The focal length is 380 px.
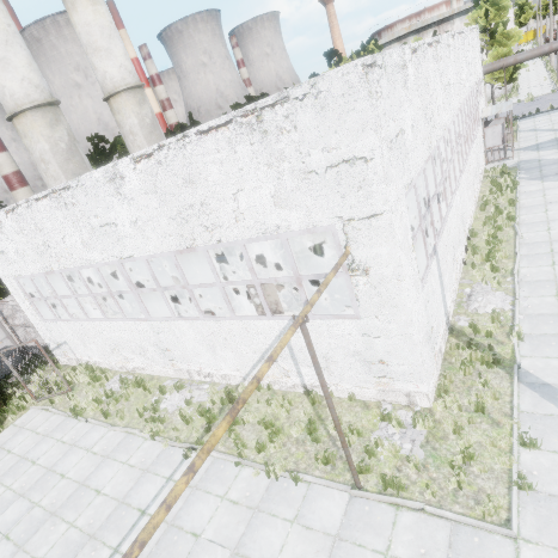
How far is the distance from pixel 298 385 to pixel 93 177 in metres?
8.71

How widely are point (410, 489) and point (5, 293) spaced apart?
23785 millimetres

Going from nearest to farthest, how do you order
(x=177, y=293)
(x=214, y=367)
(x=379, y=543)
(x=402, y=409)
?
(x=379, y=543) < (x=402, y=409) < (x=214, y=367) < (x=177, y=293)

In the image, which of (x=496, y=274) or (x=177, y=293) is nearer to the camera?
(x=496, y=274)

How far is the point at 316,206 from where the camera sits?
8.41 metres

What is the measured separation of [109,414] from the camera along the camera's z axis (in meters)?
13.7

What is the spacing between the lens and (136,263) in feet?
78.6

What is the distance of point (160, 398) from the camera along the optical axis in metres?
13.8

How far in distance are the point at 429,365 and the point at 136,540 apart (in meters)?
8.12

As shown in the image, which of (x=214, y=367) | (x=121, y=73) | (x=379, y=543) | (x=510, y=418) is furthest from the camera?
(x=121, y=73)

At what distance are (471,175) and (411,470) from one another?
1571 centimetres

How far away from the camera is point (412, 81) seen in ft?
32.6

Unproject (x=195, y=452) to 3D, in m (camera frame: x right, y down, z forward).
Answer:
(-2.47, 5.08, 10.80)

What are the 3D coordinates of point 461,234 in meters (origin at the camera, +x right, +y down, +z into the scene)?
(7.16, -1.70, 15.70)

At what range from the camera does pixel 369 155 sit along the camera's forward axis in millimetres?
7417

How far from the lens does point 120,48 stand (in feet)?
82.3

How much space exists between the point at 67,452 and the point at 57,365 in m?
7.85

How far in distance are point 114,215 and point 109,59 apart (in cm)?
1886

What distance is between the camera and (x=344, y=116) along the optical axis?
727 cm

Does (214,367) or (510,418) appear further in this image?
(214,367)

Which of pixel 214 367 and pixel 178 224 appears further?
pixel 214 367

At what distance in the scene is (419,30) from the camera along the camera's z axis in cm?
4683

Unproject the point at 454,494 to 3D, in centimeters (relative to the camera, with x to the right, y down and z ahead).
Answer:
(349, 432, 767)
